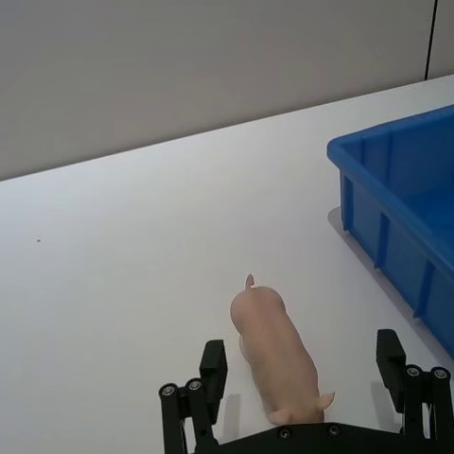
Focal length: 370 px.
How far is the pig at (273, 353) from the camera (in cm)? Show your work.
Real size ~ 2.5 cm
Endpoints: (251, 367), (300, 339)
Size in the image = sqrt((300 - 251)**2 + (367 - 339)**2) = 56 px
Depth = focal length * real size / size in the image = 370 * 2.5 / 56 = 16.5 cm
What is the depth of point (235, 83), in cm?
44.2
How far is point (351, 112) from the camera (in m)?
0.45
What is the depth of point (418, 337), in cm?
22.3
